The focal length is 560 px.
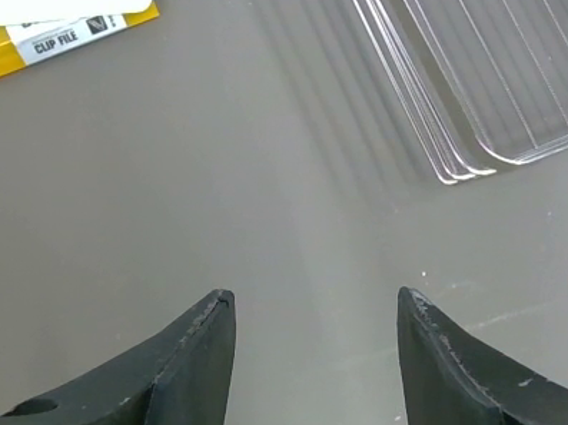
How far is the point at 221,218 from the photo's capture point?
36.5 cm

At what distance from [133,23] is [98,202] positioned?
12.6 cm

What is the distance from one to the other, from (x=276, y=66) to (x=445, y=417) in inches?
12.98

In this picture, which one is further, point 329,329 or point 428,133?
point 428,133

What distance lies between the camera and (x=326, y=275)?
35.9cm

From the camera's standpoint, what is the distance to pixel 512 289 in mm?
363

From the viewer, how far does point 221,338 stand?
0.13 metres

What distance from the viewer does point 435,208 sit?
1.224ft

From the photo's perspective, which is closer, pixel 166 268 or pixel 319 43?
pixel 166 268

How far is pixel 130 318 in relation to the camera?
1.141 ft

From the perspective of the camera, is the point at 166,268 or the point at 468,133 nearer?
the point at 166,268

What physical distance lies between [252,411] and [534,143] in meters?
0.26

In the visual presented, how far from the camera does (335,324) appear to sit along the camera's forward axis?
35.2 cm

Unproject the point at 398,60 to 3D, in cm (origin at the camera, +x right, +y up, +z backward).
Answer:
(8.1, 10.7, -39.6)

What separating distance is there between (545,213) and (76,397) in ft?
1.19

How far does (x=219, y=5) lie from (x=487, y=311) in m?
0.28

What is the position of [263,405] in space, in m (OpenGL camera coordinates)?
(-0.012, -0.119, -0.340)

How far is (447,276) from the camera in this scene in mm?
363

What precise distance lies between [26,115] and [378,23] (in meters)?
0.25

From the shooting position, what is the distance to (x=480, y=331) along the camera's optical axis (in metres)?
0.36

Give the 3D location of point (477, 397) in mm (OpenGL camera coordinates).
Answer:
(27, -26, -77)
